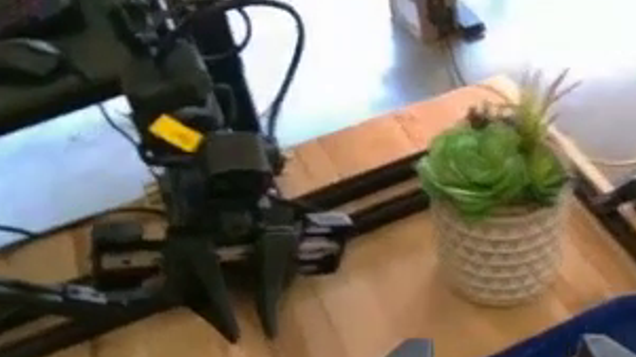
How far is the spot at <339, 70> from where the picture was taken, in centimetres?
256.7 cm.
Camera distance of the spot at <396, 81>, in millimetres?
2451 mm.
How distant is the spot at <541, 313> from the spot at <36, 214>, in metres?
1.968 m.
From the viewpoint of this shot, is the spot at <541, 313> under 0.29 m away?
No.
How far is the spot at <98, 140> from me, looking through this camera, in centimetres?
253.4 cm.
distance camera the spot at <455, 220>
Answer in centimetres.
60.4 cm.
